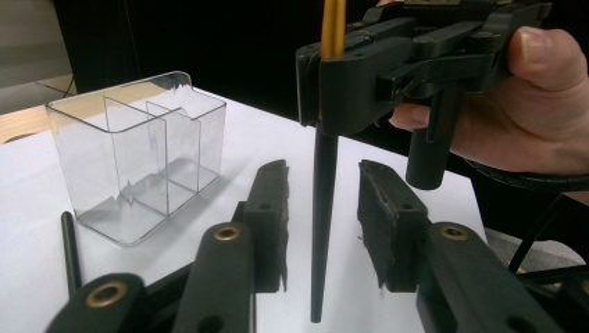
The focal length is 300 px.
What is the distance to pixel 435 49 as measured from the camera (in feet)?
0.336

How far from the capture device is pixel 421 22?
0.472 feet

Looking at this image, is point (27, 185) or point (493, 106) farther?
point (27, 185)

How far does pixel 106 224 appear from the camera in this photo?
22.7 centimetres

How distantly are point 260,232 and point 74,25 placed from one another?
1313mm

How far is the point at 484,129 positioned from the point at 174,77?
0.848 feet

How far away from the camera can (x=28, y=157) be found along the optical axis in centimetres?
29.4

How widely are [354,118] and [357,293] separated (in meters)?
0.191

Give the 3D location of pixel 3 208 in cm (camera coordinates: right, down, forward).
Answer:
(-23.2, 3.3, 23.9)

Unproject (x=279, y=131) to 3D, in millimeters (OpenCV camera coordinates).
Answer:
(-22, -53, 448)

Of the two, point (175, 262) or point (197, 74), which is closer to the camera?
point (175, 262)

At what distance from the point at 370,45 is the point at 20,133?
1.402 ft

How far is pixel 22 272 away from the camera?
0.200 metres

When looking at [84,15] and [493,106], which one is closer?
[493,106]

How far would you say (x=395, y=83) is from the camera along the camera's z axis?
91 millimetres

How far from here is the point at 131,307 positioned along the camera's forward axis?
0.172 ft

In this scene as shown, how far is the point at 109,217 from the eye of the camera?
8.71 inches

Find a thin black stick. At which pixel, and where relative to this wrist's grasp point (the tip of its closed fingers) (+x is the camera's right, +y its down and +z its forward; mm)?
[67, 250], offset (-173, 52, 100)
